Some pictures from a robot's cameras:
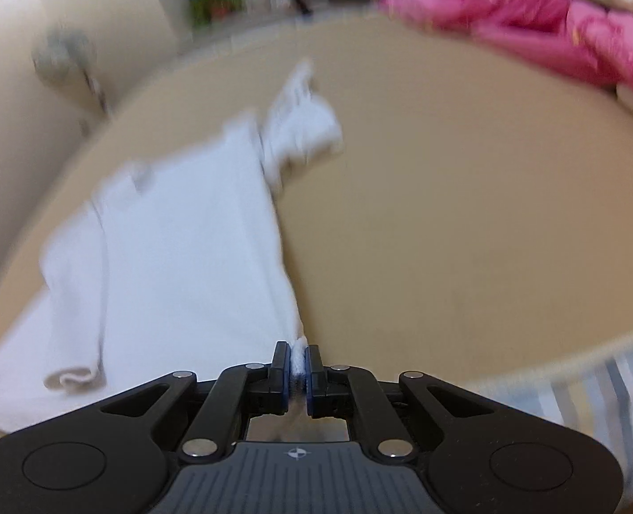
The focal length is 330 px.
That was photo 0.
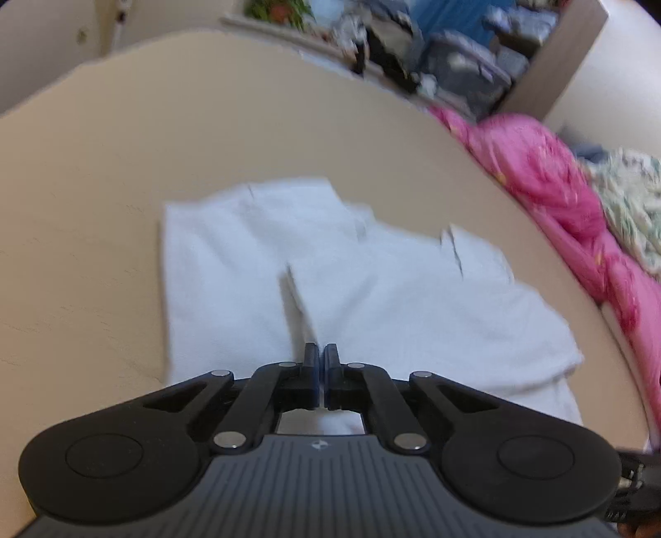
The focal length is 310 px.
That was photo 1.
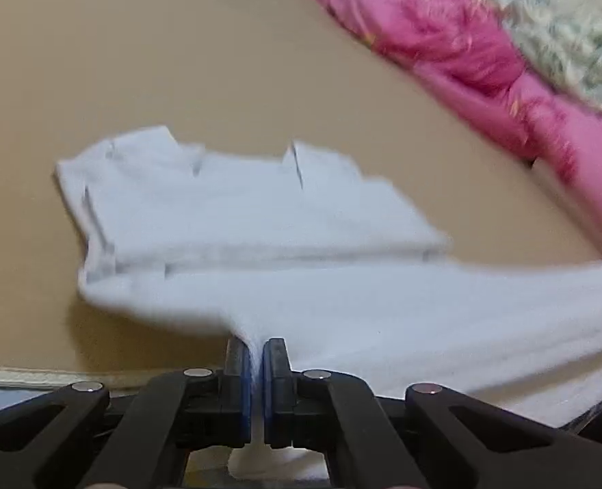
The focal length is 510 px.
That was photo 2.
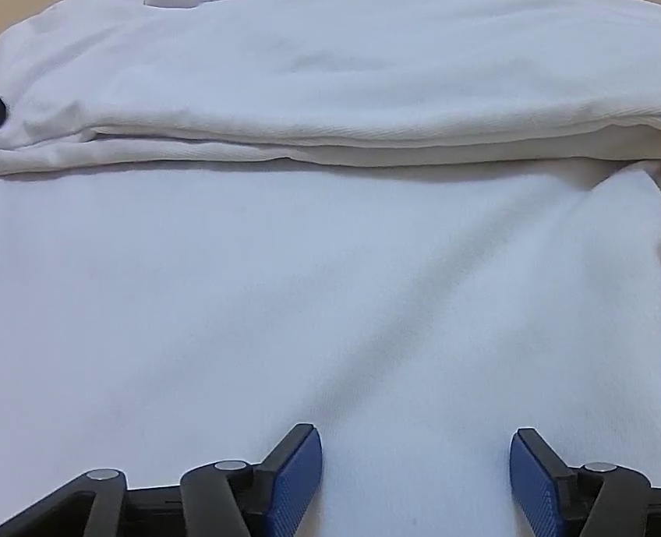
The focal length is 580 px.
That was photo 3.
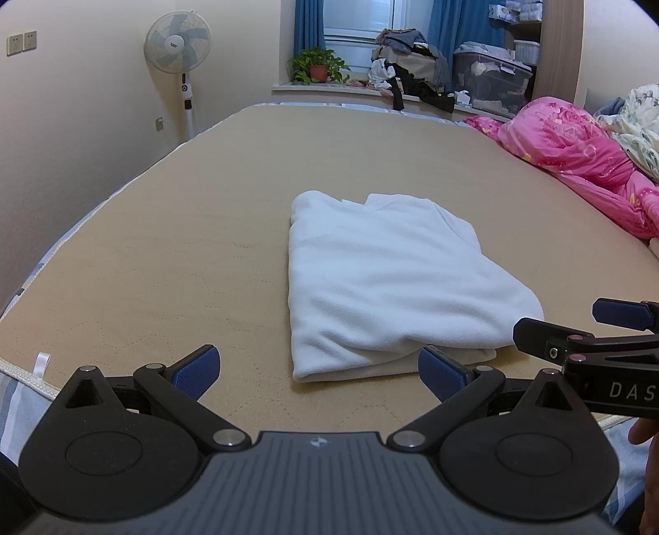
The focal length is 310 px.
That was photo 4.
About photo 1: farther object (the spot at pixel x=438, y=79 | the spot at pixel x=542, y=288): the spot at pixel x=438, y=79
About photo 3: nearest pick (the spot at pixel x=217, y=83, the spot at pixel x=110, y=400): the spot at pixel x=110, y=400
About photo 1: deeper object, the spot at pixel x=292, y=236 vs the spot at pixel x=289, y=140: the spot at pixel x=289, y=140
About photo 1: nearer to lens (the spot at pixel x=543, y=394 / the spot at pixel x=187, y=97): the spot at pixel x=543, y=394
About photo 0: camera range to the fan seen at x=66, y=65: 139.8 cm
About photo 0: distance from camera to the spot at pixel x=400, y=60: 71.3 cm
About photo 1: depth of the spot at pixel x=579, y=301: 65.6 cm
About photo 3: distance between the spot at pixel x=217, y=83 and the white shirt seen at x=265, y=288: 12.0 cm
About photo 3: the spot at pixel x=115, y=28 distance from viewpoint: 35.0 cm
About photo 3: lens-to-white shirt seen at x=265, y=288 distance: 20.9 cm
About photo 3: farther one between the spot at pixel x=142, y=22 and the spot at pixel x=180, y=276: the spot at pixel x=142, y=22
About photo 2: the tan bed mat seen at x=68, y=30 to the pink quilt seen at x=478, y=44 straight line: 117.2 cm
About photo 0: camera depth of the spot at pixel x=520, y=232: 31.7 cm
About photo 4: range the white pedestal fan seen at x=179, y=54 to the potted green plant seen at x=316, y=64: 110.8 cm
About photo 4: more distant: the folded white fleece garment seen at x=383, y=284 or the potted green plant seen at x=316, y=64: the potted green plant
